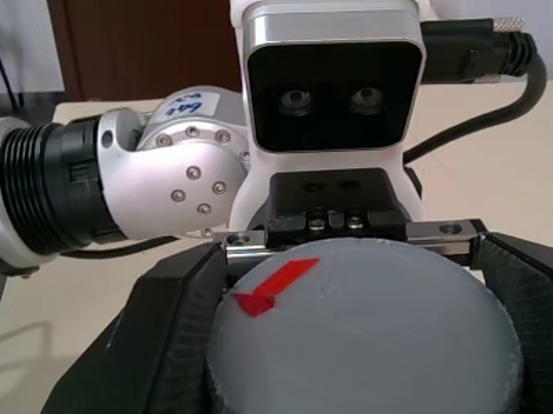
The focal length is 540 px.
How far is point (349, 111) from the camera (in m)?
0.134
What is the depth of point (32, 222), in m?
0.209
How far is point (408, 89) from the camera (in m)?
0.128
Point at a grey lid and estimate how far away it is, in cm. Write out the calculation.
Pixel: (360, 359)
Edges: (212, 373), (520, 373)
Size in pixels = 520 − 212 = 308 px
True size ≈ 4.3 cm
Distance = focal length × true size ÷ size in pixels = 540 × 4.3 ÷ 308 = 7.5 cm
